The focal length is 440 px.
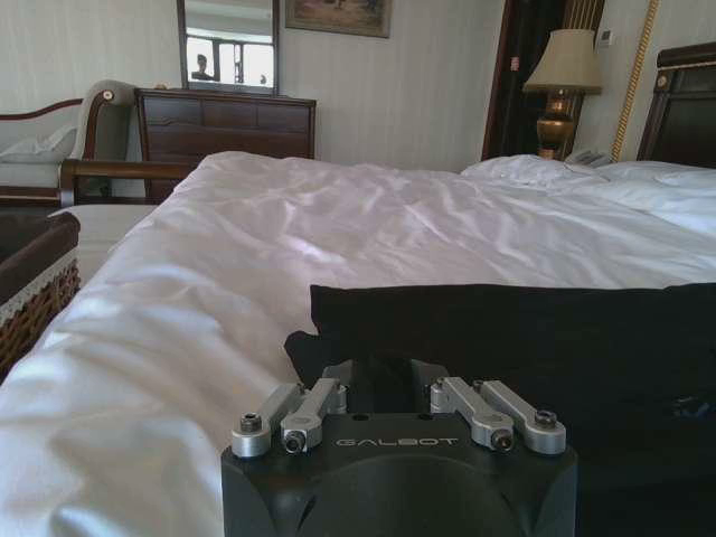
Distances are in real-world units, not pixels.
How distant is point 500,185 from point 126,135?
280.6 centimetres

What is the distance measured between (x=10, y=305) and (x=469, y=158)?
3.941 m

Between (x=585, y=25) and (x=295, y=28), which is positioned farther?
(x=295, y=28)

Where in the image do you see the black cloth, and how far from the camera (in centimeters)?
[503, 336], 38.0 centimeters

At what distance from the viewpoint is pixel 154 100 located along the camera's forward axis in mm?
2836

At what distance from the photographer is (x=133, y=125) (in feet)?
10.576

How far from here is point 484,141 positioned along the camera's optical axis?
3.832 metres

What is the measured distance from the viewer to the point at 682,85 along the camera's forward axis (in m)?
2.053

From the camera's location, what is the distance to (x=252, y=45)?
3.249 metres

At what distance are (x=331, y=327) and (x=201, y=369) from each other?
13.1 centimetres

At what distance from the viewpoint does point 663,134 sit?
215.7cm

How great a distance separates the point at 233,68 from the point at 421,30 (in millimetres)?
1509

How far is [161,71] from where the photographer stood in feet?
10.489

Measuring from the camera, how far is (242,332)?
348 mm

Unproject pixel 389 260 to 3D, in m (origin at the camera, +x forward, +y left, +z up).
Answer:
(0.581, -0.039, 0.019)

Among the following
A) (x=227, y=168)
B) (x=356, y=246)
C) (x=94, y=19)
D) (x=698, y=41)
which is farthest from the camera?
(x=94, y=19)

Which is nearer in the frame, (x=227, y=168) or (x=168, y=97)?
(x=227, y=168)

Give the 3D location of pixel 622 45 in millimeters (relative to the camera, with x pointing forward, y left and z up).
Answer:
(2430, -1452, 1271)
